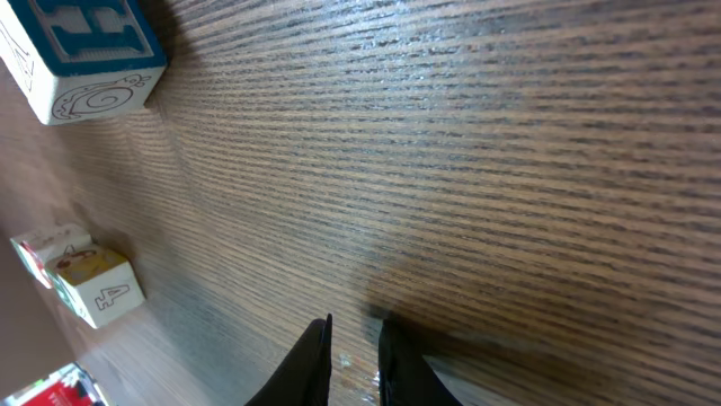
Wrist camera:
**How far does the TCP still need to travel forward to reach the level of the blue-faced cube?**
2.7 centimeters

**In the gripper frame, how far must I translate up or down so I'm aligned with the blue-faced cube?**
up 6.6 centimeters

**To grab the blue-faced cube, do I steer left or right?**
left

